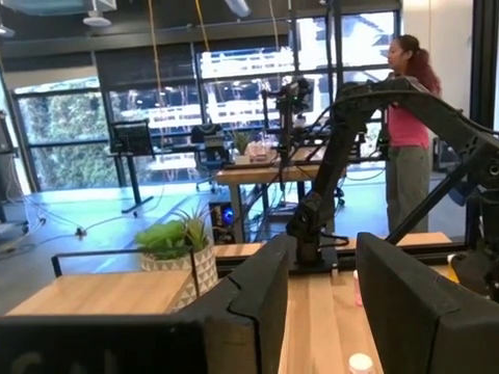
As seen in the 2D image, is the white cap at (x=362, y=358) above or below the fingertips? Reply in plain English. The white cap at (x=362, y=358) appears below the fingertips in the 2D image.
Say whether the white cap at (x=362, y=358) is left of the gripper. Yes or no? No
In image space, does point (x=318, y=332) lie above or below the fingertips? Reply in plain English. Point (x=318, y=332) appears below the fingertips in the image.
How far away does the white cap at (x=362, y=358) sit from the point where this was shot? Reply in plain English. Its depth is about 0.400 m.
